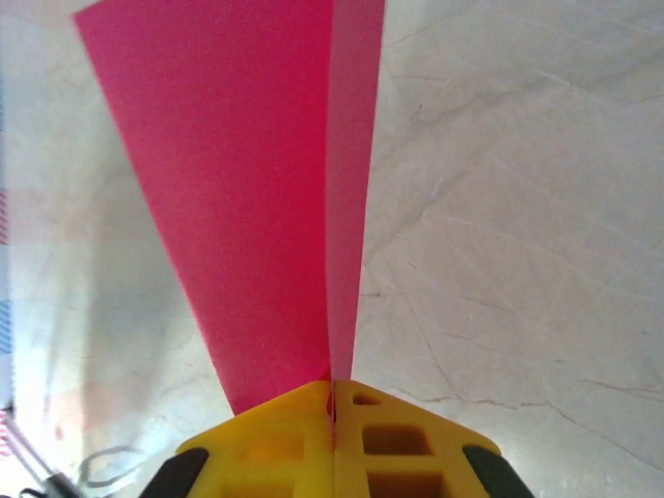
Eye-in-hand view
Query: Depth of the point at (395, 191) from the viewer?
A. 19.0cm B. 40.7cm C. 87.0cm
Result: A. 19.0cm
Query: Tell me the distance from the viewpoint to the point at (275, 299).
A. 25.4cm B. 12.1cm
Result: B. 12.1cm
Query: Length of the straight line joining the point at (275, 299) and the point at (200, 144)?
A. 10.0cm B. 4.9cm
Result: B. 4.9cm
